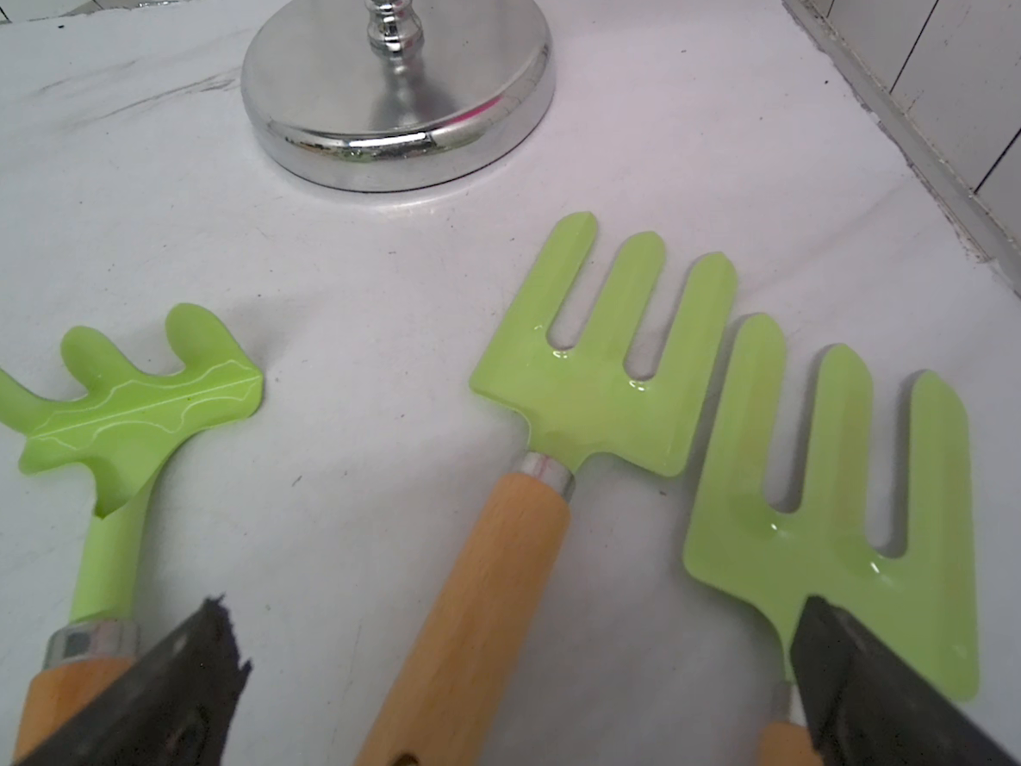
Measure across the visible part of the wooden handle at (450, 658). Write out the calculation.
True size ≈ 2.1 cm
Edges: (415, 643), (505, 684)
Apparent size = sqrt((505 - 415)^2 + (684 - 643)^2) = 99 px
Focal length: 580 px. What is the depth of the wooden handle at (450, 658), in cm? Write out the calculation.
Distance = focal length * true size / apparent size = 580 * 2.1 / 99 = 12.3 cm
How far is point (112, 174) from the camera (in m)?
0.264
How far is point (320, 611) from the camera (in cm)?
15.4
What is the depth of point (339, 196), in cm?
25.0
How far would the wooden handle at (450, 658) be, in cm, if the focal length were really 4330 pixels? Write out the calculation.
Distance = focal length * true size / apparent size = 4330 * 2.1 / 99 = 91.8 cm
